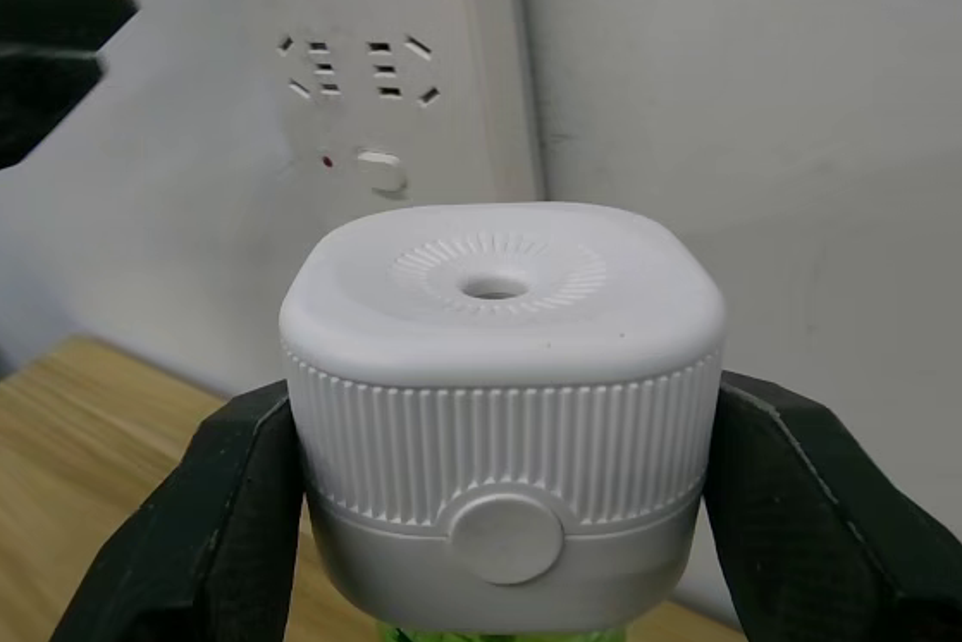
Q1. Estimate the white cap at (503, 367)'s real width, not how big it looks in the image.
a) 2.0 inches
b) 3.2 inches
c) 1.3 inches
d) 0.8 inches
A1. a

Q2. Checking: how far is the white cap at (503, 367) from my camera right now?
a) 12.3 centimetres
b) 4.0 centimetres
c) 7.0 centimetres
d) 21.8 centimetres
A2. c

